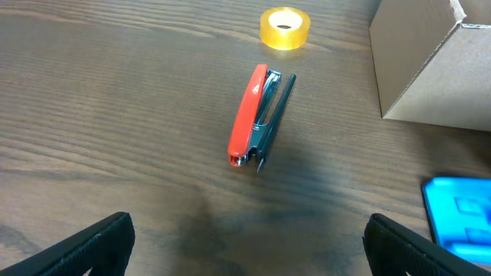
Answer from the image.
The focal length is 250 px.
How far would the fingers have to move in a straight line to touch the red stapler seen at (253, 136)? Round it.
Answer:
Around 0.11 metres, I'd say.
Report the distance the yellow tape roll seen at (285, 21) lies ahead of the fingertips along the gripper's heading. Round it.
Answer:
Still 0.24 metres.
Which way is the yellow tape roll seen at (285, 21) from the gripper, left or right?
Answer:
Hmm, right.
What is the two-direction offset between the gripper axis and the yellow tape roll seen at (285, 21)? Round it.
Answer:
Move the gripper 0.04 metres to the right and 0.07 metres up.
